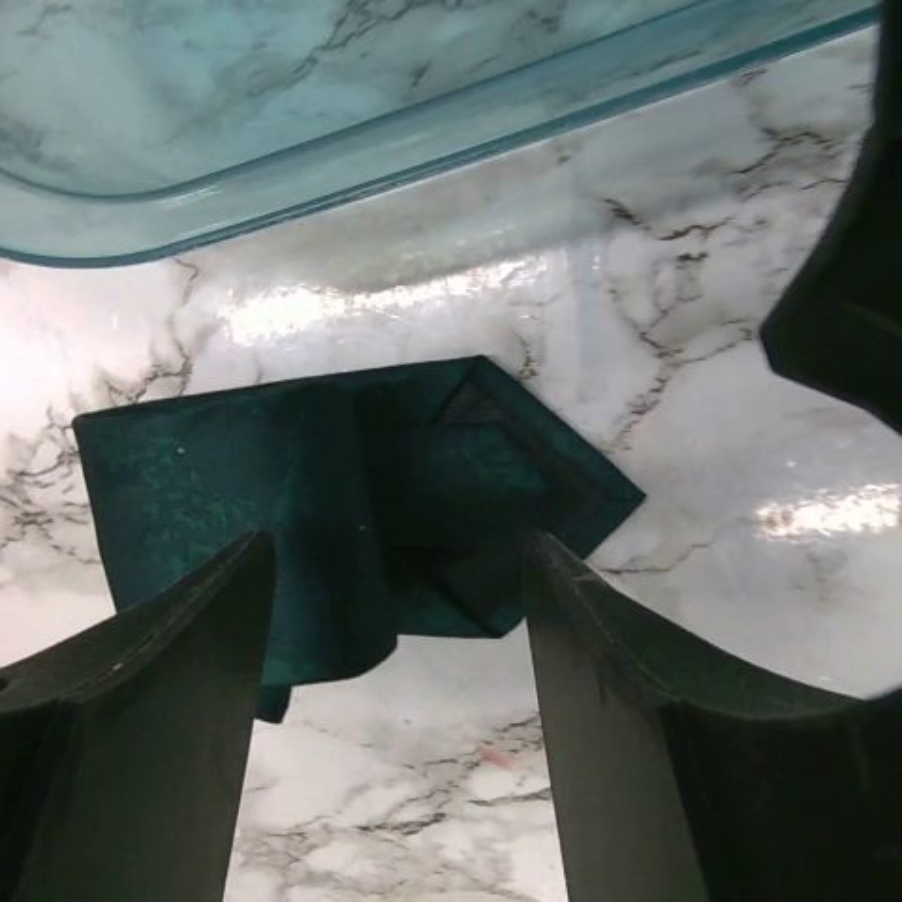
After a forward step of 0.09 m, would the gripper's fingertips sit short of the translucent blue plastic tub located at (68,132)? yes
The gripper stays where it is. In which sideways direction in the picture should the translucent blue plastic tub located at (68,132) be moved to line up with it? right
